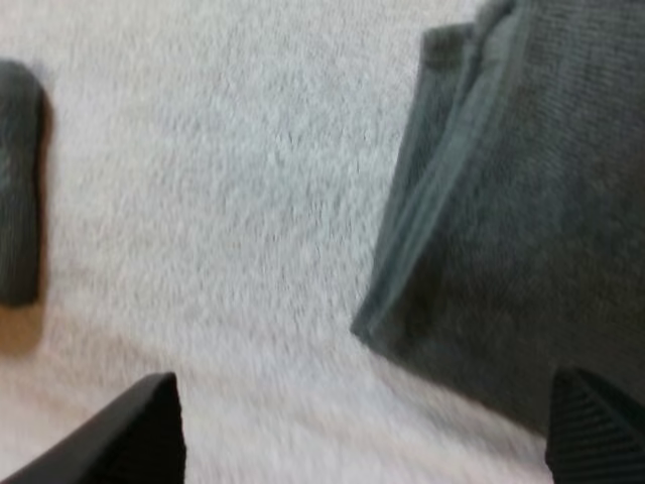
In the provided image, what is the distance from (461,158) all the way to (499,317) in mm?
63

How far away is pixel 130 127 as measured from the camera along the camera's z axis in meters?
0.35

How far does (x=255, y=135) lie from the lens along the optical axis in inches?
11.89

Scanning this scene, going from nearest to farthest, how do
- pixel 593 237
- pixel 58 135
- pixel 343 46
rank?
pixel 593 237
pixel 343 46
pixel 58 135

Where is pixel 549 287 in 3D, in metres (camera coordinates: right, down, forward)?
(0.077, 0.013, 0.216)

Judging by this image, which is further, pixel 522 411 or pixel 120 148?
pixel 120 148

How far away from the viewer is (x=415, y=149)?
25.6 cm

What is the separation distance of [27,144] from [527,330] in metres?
0.30

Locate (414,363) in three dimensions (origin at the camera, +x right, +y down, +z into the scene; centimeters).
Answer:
(3.5, 4.6, 25.3)

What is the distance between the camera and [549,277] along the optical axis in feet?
0.71

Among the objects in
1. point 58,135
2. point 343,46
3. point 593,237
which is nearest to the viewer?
point 593,237

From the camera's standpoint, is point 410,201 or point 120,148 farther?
point 120,148

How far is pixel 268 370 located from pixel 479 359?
0.347 ft

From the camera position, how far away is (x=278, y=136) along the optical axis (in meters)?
0.29

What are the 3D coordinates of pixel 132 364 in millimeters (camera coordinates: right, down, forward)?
(-108, 62, 340)

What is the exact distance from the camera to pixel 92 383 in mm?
355

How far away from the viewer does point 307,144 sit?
11.28 inches

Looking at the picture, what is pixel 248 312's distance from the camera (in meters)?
0.30

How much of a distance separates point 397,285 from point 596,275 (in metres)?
0.08

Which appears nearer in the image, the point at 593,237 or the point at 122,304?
the point at 593,237

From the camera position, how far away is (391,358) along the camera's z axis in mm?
260

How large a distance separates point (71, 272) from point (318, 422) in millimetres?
185

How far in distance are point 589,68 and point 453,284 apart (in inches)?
3.52
